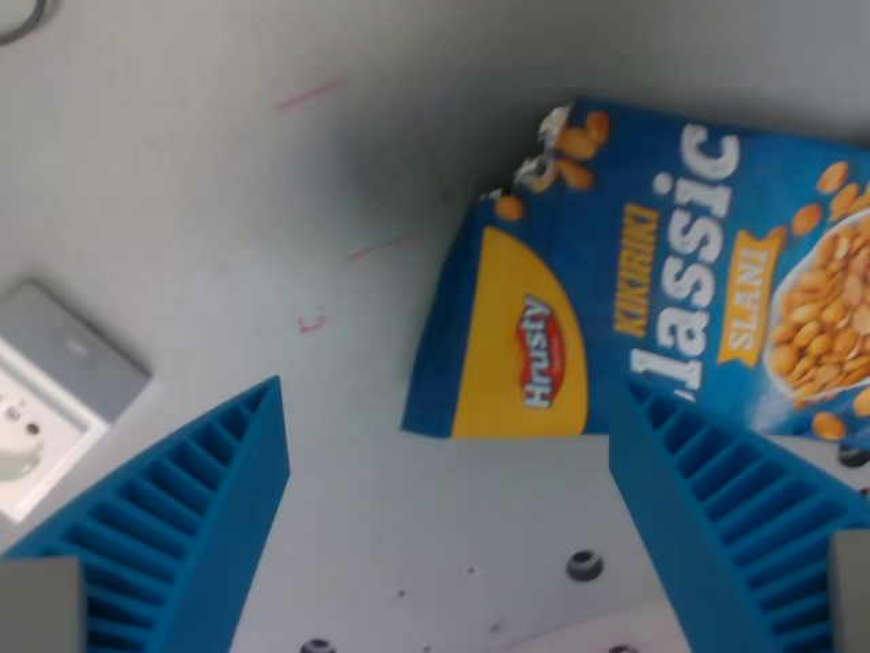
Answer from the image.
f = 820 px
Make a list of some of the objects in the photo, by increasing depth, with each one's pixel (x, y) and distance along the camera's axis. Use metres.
- blue peanut snack bag: [725, 268], 0.312 m
- white power socket: [61, 387], 0.317 m

